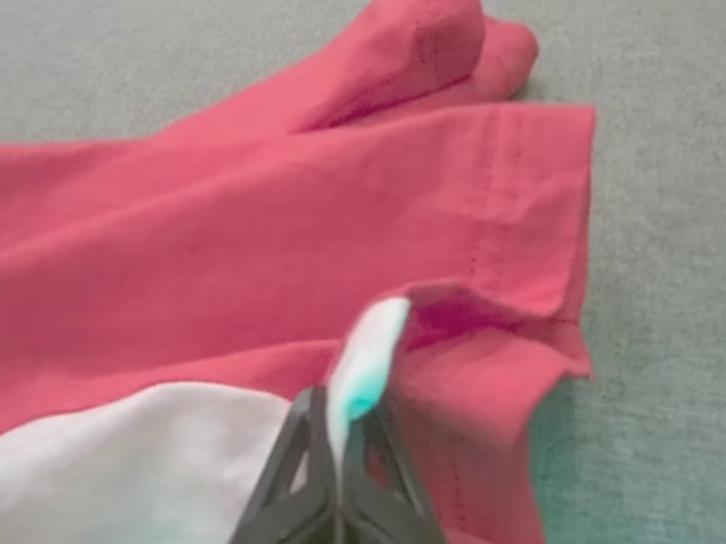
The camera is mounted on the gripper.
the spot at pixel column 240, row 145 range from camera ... 144 millimetres
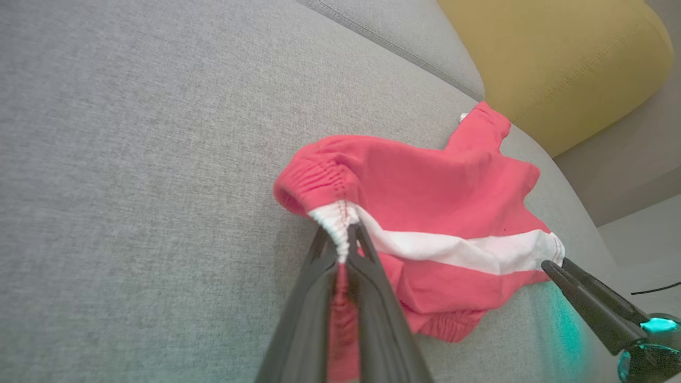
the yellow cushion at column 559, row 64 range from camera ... 590 millimetres
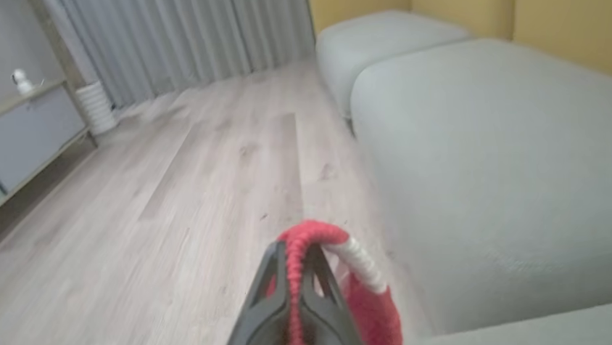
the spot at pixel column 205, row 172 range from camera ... 1776 millimetres
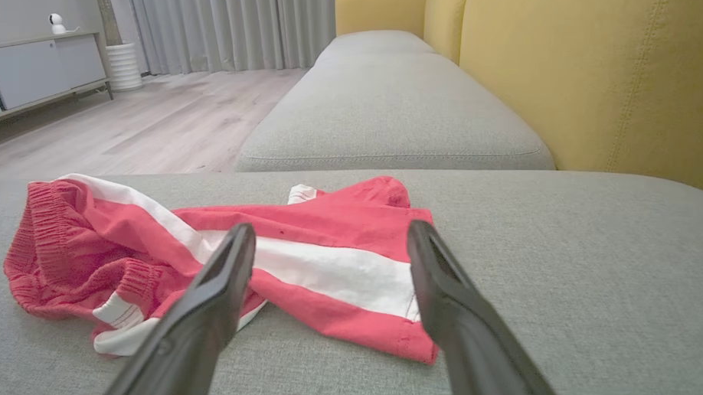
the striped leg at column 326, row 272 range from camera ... 238 millimetres
